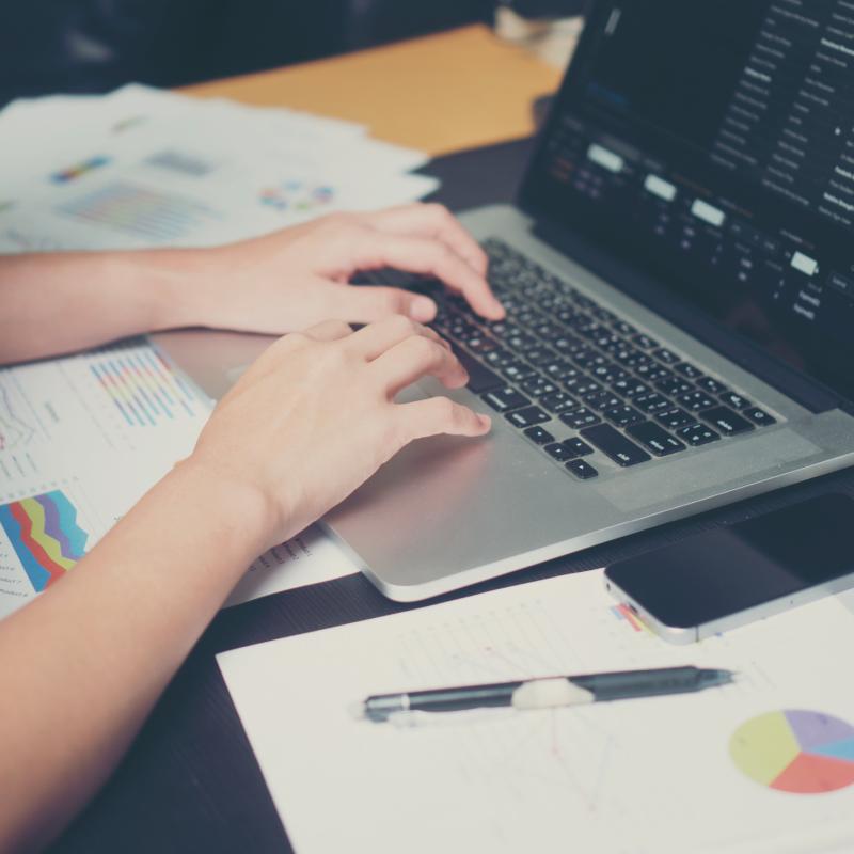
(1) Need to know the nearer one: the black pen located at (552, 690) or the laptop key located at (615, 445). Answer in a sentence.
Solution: Looking at the black pen located at (552, 690) and the laptop key located at (615, 445), the camera sits closer to the black pen.
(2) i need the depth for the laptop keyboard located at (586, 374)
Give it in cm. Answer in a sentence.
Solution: In camera coordinates, the laptop keyboard located at (586, 374) has a depth of 83.0 centimetres.
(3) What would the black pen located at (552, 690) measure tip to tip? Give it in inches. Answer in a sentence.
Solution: Based on the photo, the length of the black pen located at (552, 690) is estimated at 5.6 inches.
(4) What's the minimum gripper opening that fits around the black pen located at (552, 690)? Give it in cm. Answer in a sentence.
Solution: A grasp on the black pen located at (552, 690) requires a jaw opening of about 1.1 centimetres.
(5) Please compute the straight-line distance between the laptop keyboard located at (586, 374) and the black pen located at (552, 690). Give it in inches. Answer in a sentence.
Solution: The black pen located at (552, 690) lies at a distance from the laptop keyboard located at (586, 374) of about 8.3 inches.
